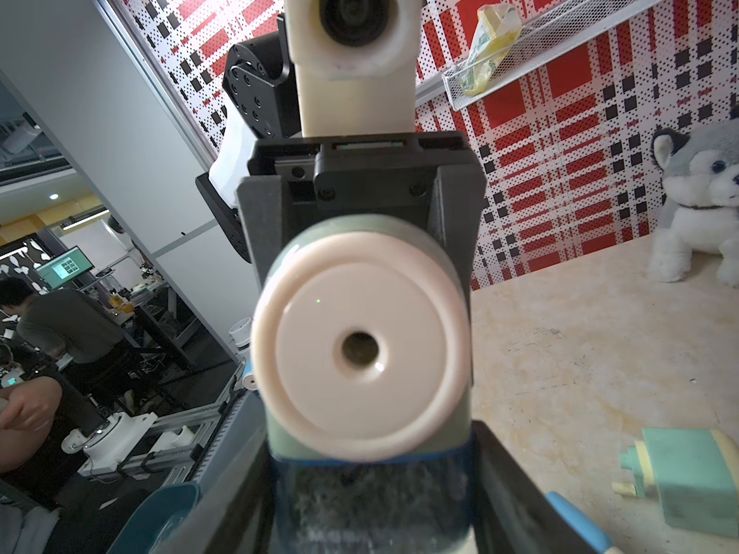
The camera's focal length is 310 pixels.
The spot at pixel (661, 436) has a depth from the camera of 30 cm.
Going straight from the spot at pixel (273, 182) to the spot at pixel (654, 251) covers 67 cm.
When the spot at pixel (654, 251) and the spot at pixel (273, 182) are compared by camera distance, the farther is the spot at pixel (654, 251).
A string stretched from the spot at pixel (336, 239) to the spot at pixel (598, 346) would measure 57 cm.
The spot at pixel (598, 346) is at a depth of 49 cm.
The camera is separated from the spot at pixel (375, 35) by 8 cm.
A string stretched from the spot at pixel (375, 35) to the spot at pixel (661, 436) would measure 41 cm.
Between the spot at pixel (75, 432) and the spot at pixel (336, 239), the one that lies farther from the camera is the spot at pixel (75, 432).
